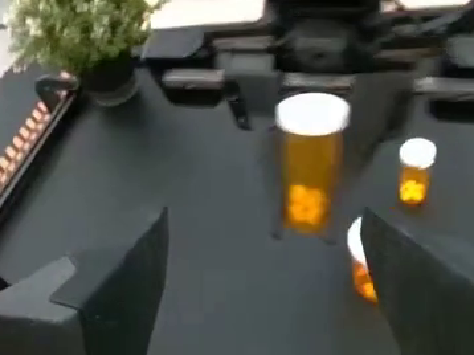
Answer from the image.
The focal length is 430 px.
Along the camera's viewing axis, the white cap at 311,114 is 17 centimeters out.
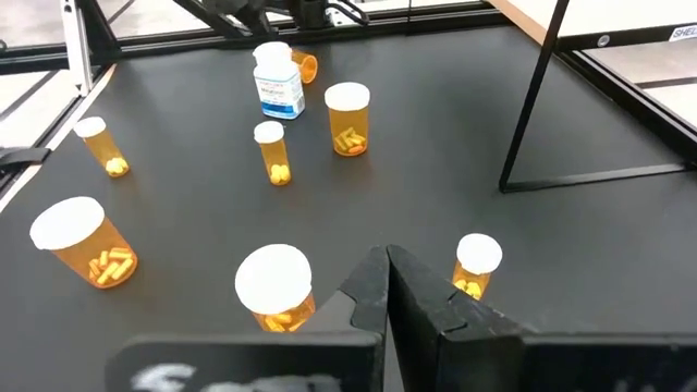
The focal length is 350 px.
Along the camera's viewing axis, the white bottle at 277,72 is 41 centimeters out.
